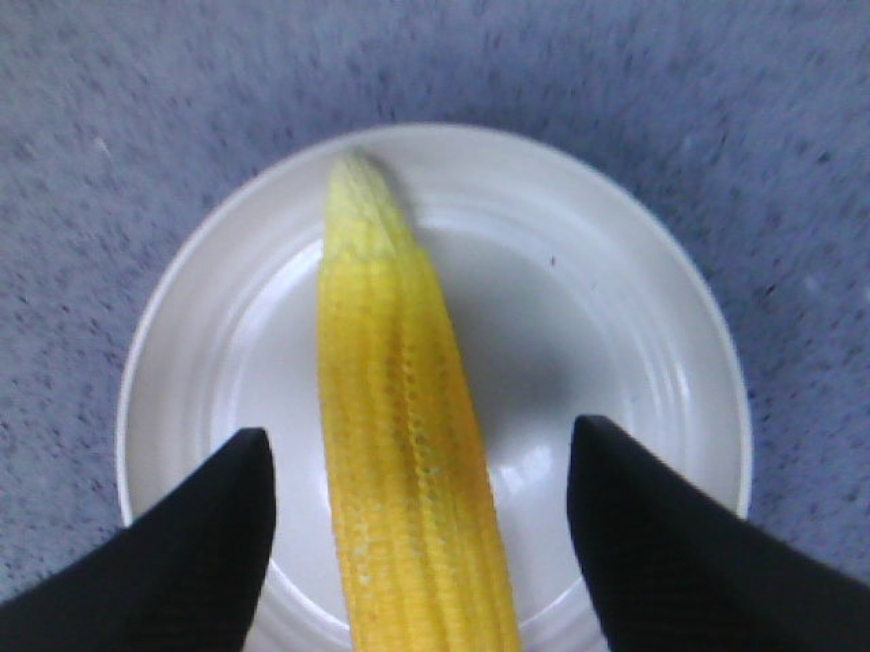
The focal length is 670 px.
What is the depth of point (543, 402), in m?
0.226
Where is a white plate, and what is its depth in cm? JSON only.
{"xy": [585, 313], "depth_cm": 22.3}
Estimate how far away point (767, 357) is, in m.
0.226
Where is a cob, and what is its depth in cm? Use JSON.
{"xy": [422, 550], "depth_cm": 18.3}
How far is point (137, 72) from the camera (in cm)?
23.7
